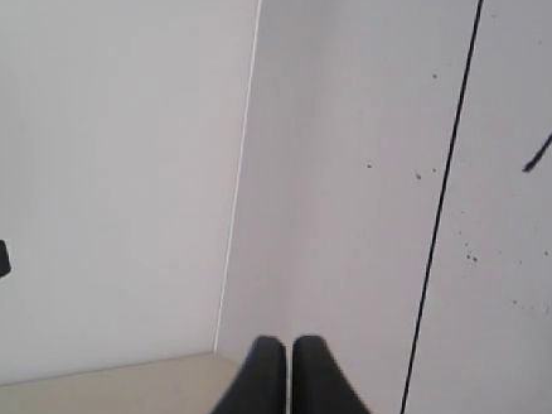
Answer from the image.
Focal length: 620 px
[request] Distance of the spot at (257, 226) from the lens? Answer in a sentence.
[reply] In this image, the depth of the spot at (257, 226) is roughly 108.8 cm.
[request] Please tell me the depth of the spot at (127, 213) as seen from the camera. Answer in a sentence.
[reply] The spot at (127, 213) has a depth from the camera of 98.9 cm.
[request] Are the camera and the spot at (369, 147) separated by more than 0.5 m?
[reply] yes
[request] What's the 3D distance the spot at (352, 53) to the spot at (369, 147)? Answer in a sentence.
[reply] A straight line from the spot at (352, 53) to the spot at (369, 147) would be 14.5 cm long.
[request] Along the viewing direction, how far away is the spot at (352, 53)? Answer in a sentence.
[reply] The spot at (352, 53) has a depth from the camera of 92.9 cm.
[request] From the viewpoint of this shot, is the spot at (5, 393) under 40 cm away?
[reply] no
